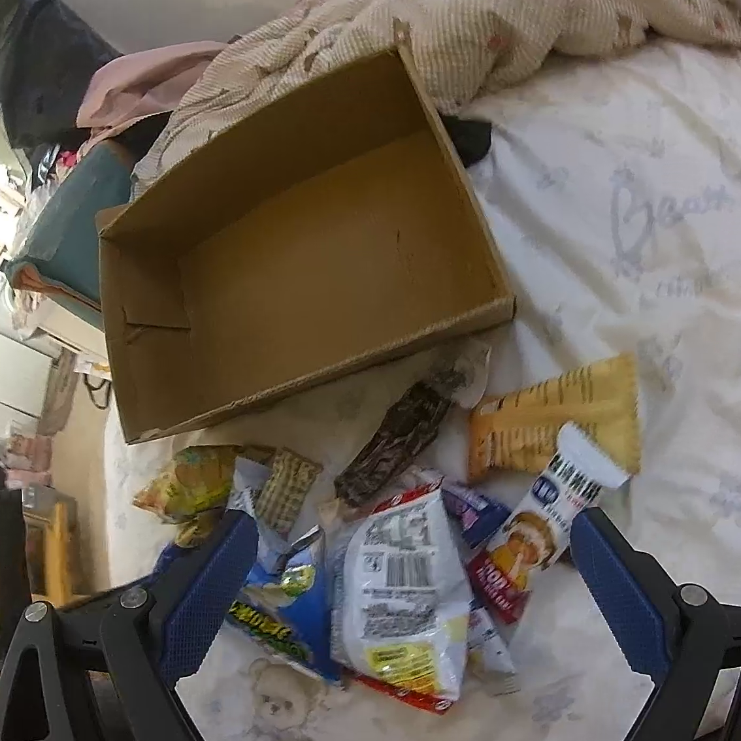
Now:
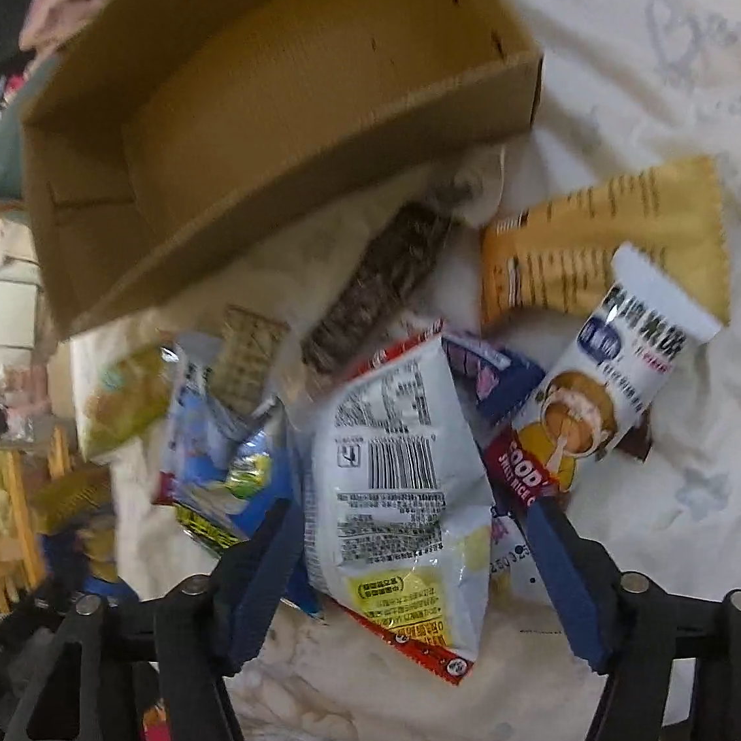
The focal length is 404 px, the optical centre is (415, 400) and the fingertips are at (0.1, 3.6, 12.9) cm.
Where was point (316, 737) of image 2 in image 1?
out of view
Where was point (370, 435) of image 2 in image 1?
[389, 551]
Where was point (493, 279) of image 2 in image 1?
[477, 446]
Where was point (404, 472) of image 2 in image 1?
[411, 575]
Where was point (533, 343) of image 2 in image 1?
[503, 491]
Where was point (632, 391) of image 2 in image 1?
[564, 523]
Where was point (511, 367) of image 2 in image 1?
[487, 508]
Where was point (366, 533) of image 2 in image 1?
[382, 616]
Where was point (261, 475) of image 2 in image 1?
[306, 580]
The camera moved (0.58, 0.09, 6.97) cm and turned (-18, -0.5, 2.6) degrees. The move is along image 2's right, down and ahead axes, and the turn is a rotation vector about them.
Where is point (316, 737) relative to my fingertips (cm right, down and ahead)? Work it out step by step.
Same point in image 1: out of view, so can't triangulate
Depth by eye ≈ 18.9 cm
Right of the camera ≈ -6.4 cm
Down from the camera ≈ 22.0 cm
Offset = (right, down, depth) − fingertips = (-6.4, 22.0, 18.9) − (0.1, 3.6, 12.9) = (-6.5, 18.4, 6.0) cm
Between the fingers? no
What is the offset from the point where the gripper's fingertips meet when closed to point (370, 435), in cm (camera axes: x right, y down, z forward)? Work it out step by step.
Same point in image 1: (389, 551)
Lens distortion: too large to triangulate
Depth by eye ≈ 13.8 cm
Right of the camera = (x − centre x) × depth ÷ focal length = (370 − 415) × 13.8 ÷ 404 = -1.5 cm
Down from the camera = (y − centre y) × depth ÷ focal length = (435 − 400) × 13.8 ÷ 404 = 1.2 cm
Offset = (right, down, depth) − fingertips = (-1.5, 1.2, 13.8) − (0.1, 3.6, 12.9) = (-1.6, -2.4, 0.9) cm
Between the fingers? no
